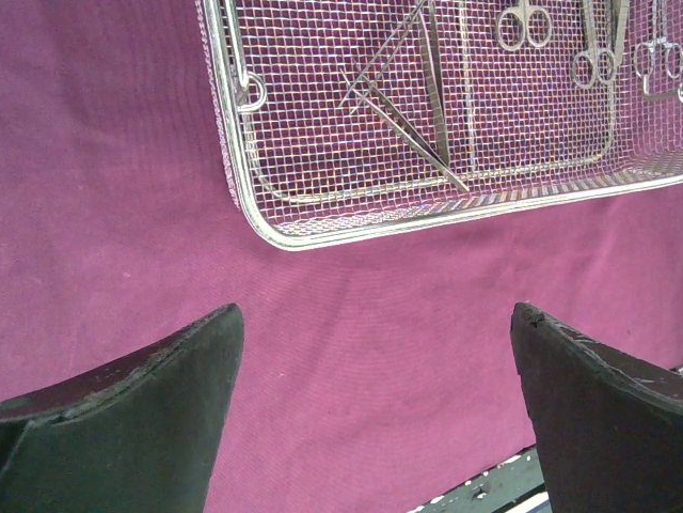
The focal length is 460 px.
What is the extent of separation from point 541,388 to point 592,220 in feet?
1.044

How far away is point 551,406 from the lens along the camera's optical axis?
0.362 feet

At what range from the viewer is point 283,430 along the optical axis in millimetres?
297

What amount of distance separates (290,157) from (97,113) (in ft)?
0.328

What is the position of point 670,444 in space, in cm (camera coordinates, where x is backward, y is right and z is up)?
(-6.4, 4.9, -2.8)

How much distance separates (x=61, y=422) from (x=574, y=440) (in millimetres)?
97

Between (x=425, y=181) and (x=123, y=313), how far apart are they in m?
0.200

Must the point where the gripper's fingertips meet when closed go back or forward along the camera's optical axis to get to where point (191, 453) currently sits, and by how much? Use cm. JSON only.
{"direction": "back", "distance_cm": 3.7}

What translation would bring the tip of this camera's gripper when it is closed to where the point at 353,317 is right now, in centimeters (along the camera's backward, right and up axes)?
(-15.8, -0.3, -2.3)

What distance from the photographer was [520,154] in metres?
0.338

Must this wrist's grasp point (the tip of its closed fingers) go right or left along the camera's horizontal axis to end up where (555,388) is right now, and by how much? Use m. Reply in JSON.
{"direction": "right", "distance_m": 0.040}

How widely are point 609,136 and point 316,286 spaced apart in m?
0.284

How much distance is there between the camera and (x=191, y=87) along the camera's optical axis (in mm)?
254

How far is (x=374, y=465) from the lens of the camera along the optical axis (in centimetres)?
32.6

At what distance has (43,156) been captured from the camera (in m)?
0.234

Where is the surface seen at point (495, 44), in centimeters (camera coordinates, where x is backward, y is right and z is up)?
(-32.2, 11.2, 15.3)

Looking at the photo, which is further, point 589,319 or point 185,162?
point 589,319

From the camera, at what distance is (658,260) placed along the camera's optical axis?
1.381 feet

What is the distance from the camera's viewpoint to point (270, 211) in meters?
0.277

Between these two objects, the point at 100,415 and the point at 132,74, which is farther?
the point at 132,74

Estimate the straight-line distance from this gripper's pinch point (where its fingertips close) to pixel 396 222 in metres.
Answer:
0.109

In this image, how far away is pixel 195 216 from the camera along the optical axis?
26.3 centimetres

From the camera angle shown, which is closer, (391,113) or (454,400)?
(391,113)

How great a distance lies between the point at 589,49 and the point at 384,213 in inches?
8.83

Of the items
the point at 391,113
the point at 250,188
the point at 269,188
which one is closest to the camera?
the point at 250,188

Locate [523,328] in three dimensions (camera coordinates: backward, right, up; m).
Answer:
(-0.131, 0.054, -0.021)

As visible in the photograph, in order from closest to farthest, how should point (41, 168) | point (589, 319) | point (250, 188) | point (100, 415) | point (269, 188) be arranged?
1. point (100, 415)
2. point (250, 188)
3. point (41, 168)
4. point (269, 188)
5. point (589, 319)
